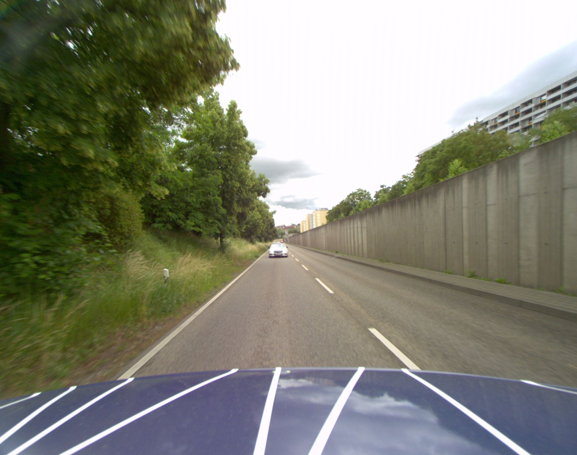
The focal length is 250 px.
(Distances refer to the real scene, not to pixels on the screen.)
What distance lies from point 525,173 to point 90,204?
10.7 m

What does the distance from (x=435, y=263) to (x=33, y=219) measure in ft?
37.6

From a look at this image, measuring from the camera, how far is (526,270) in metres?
6.13

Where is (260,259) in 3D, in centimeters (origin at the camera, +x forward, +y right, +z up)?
(2295, -271, -307)

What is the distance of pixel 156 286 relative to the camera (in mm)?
6578

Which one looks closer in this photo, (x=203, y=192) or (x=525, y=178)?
(x=525, y=178)

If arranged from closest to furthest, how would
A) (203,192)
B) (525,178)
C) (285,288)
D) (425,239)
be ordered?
(525,178)
(285,288)
(425,239)
(203,192)

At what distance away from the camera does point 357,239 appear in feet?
61.3

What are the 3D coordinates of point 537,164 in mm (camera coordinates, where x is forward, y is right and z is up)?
(5900, 5596, 1397)

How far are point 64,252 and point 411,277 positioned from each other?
1016cm

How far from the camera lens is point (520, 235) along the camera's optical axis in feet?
20.6

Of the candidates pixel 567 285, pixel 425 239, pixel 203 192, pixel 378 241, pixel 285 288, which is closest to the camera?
pixel 567 285

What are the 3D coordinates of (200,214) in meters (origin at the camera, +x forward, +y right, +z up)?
(17.23, -6.25, 0.90)

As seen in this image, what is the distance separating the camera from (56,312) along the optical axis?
11.9ft

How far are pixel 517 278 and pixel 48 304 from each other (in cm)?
1004

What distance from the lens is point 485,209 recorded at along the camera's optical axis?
7.29 metres

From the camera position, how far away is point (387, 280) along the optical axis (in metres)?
9.81

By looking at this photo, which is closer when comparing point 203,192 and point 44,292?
point 44,292

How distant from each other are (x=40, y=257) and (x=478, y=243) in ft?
34.0

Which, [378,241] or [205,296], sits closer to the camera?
[205,296]

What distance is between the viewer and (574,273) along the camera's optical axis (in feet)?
16.9

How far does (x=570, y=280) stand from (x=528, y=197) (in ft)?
6.56

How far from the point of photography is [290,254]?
28.7m
